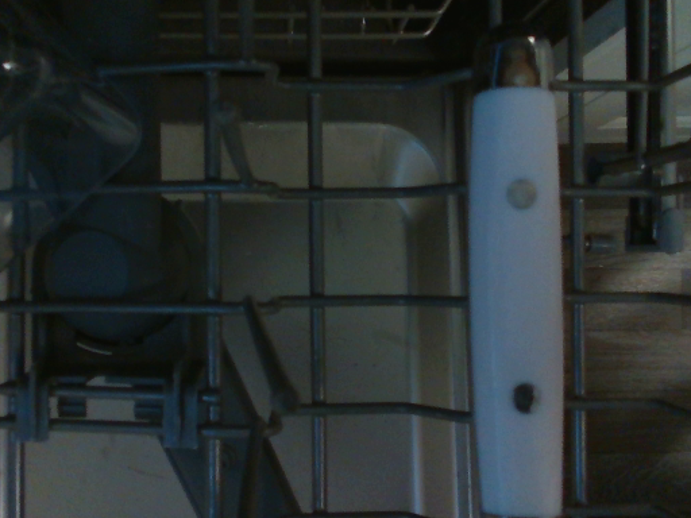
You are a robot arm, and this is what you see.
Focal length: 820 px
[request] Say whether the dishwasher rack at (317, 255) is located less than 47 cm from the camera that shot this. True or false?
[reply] true
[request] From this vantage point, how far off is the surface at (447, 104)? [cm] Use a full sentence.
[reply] Relative to the camera, the surface at (447, 104) sits at a depth of 60.0 cm.
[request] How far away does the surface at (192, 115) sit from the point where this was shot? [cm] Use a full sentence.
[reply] The surface at (192, 115) appears at a camera distance of 55.8 cm.
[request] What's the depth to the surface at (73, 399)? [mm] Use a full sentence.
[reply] Relative to the camera, the surface at (73, 399) sits at a depth of 224 mm.
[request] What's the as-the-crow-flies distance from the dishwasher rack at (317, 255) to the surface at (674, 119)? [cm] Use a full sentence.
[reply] The distance of the dishwasher rack at (317, 255) from the surface at (674, 119) is about 14.0 cm.
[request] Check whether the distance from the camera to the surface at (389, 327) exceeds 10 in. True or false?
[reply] true
